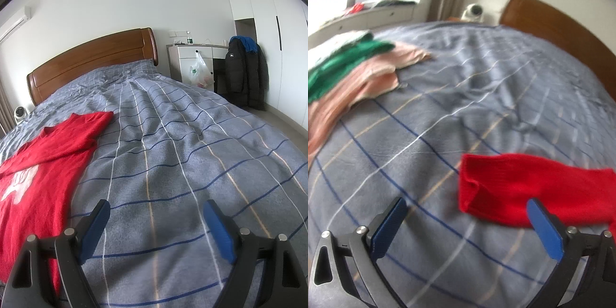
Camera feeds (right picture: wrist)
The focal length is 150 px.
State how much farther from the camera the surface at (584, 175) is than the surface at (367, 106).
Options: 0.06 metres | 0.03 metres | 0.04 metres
0.04 metres
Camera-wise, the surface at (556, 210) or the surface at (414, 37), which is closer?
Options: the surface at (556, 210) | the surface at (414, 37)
the surface at (556, 210)
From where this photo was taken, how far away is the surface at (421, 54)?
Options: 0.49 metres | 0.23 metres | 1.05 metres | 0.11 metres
0.23 metres
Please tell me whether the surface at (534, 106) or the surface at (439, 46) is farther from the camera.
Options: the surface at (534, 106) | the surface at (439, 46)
the surface at (439, 46)
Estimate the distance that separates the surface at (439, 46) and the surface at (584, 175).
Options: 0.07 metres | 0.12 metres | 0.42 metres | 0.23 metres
0.42 metres
